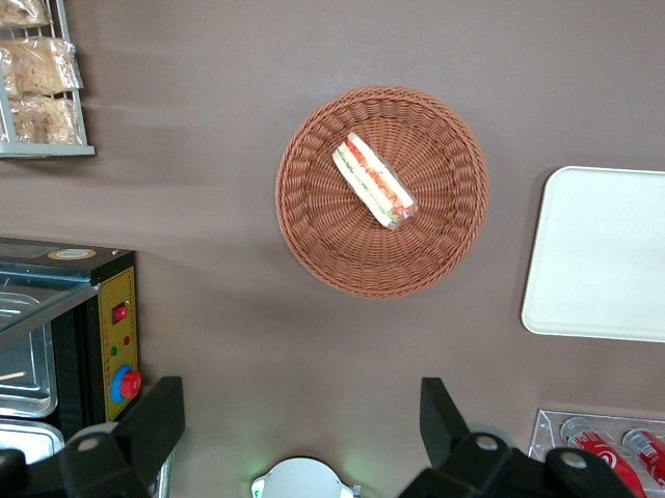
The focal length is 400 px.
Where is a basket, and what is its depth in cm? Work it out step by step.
Location: (313, 229)
Opposite edges: (275, 191), (487, 191)
Span in pixels = 487 - 275 = 212 px
True span ≈ 29.1 cm
Distance = focal length * true span / span in pixels = 400 * 29.1 / 212 = 54.9 cm
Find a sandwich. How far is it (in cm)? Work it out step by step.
Location: (374, 182)
Opposite edges: (356, 193), (388, 168)
Span in pixels = sqrt((388 - 356)^2 + (193 - 168)^2) = 41 px
True span ≈ 5.1 cm
Distance = focal length * true span / span in pixels = 400 * 5.1 / 41 = 49.8 cm
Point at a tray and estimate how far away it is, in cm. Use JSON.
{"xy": [603, 254], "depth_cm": 61.5}
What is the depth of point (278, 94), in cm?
58.0
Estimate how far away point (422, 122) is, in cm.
55.7
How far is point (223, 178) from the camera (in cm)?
61.5
